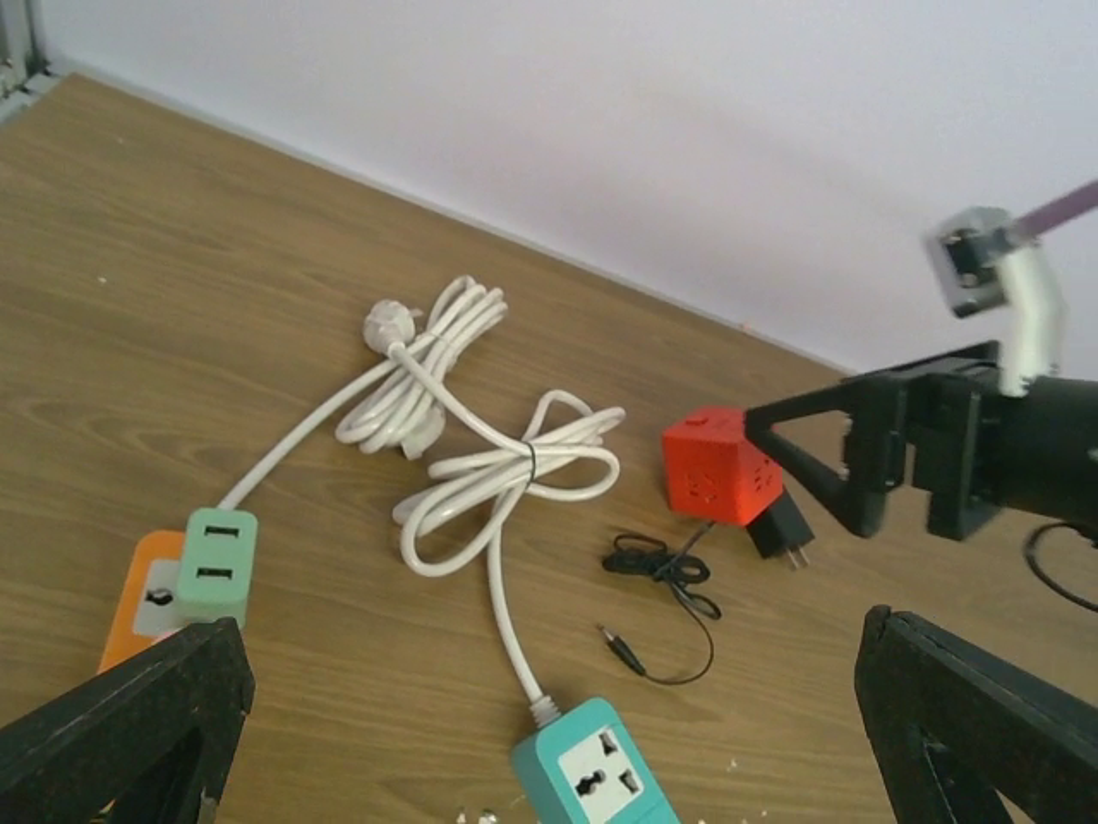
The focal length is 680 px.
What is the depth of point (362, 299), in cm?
47.7
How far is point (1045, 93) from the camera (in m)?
0.494
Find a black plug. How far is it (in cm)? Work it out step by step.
Position in the image: (779, 531)
Edges: (759, 549), (806, 520)
Size in pixels = sqrt((806 - 759)**2 + (549 - 520)**2) = 55 px
Actual size ~ 4.0 cm
Depth = focal length * actual size / size in pixels = 680 * 4.0 / 55 = 49.5 cm
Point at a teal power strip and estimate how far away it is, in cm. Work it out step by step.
Position in the image: (218, 545)
Edges: (180, 561), (251, 571)
Size in pixels = sqrt((251 - 180)**2 + (571 - 561)**2) = 72 px
Actual size ~ 2.6 cm
Depth = focal length * actual size / size in pixels = 680 * 2.6 / 72 = 24.6 cm
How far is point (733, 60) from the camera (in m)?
0.488
